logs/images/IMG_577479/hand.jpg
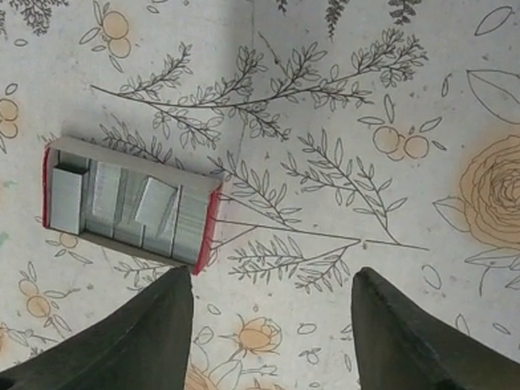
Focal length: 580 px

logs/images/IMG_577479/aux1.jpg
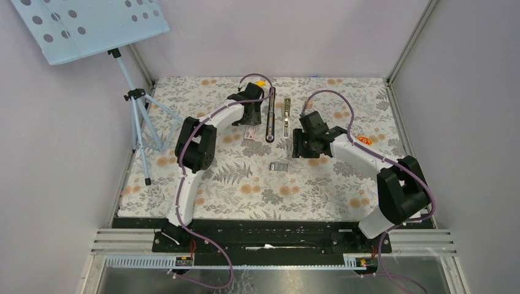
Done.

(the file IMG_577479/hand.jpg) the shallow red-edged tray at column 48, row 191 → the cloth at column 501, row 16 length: 0.174 metres
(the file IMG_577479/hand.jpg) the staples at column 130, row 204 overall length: 0.070 metres
